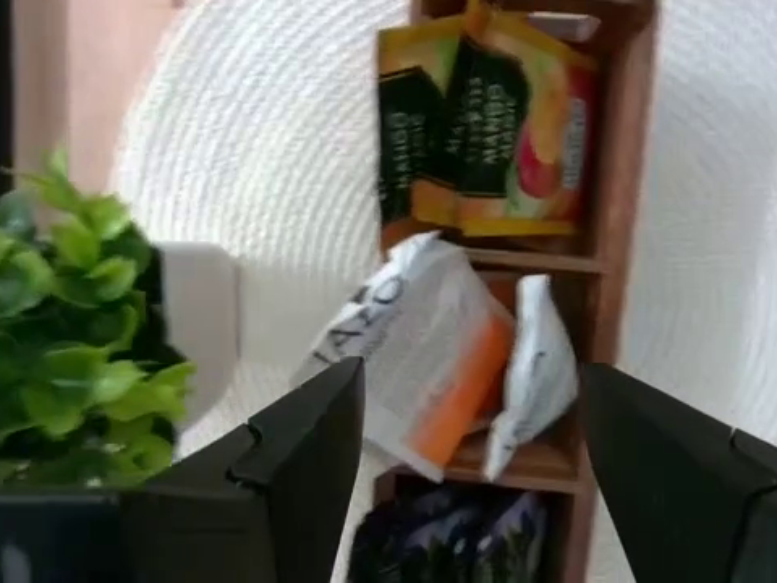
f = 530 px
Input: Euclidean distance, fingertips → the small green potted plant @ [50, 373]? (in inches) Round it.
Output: approx. 3 inches
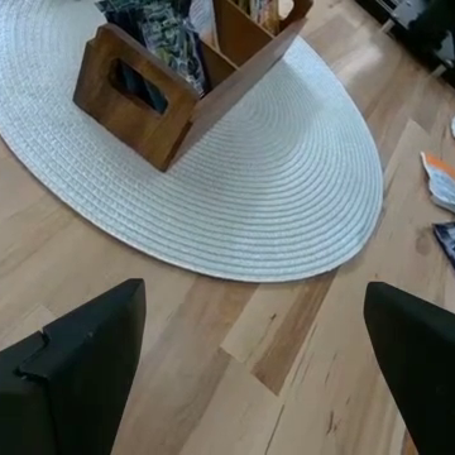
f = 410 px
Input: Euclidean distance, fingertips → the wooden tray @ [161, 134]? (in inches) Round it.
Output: approx. 7 inches
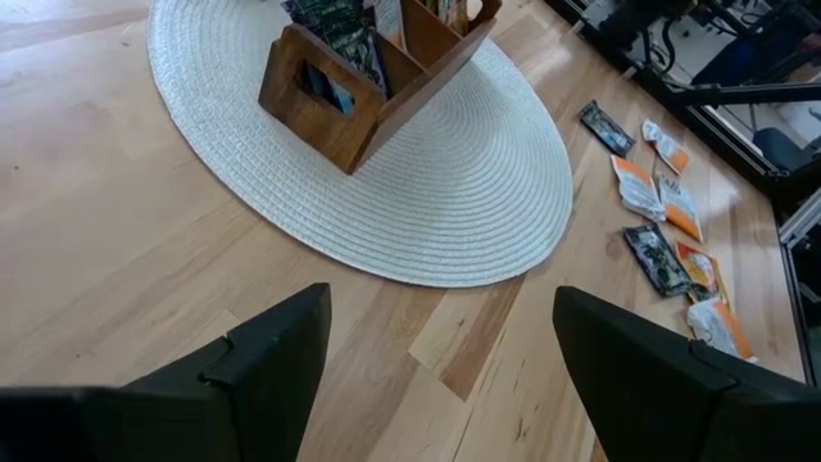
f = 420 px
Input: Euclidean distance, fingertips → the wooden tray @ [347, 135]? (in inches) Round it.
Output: approx. 7 inches
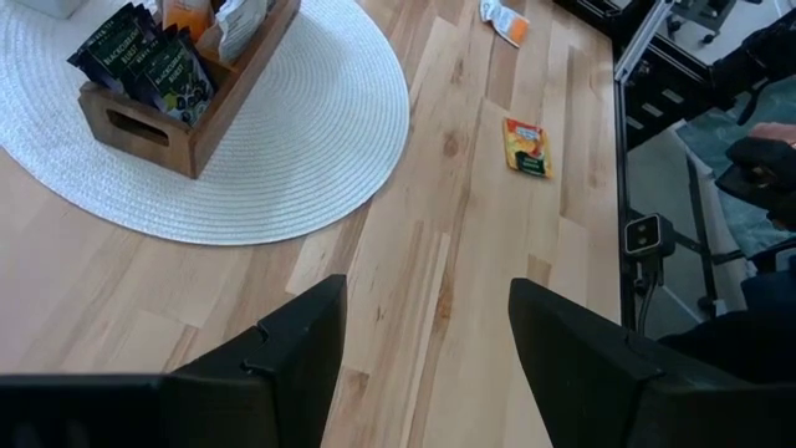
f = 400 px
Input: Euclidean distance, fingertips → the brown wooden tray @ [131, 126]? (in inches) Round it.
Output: approx. 11 inches
